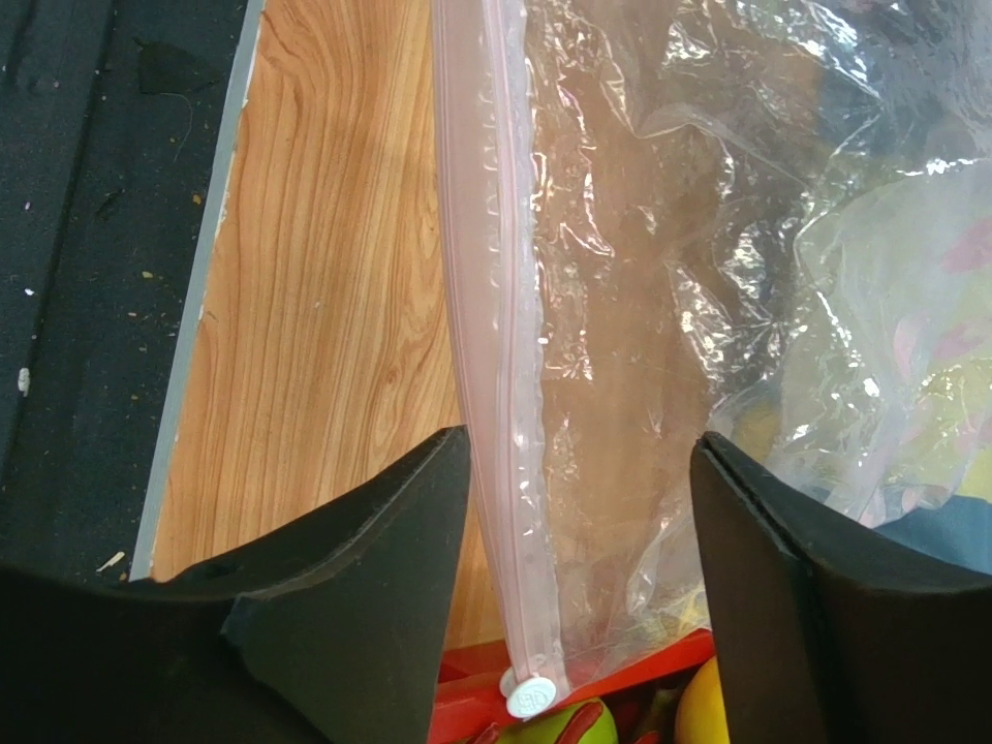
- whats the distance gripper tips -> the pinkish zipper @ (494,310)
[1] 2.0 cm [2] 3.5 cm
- [2] 3.5 cm
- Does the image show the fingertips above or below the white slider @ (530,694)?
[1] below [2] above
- [2] above
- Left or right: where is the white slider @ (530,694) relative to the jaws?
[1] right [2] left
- [2] left
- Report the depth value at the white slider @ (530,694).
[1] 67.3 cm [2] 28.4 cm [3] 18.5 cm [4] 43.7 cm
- [3] 18.5 cm
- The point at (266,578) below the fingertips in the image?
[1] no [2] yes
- [2] yes
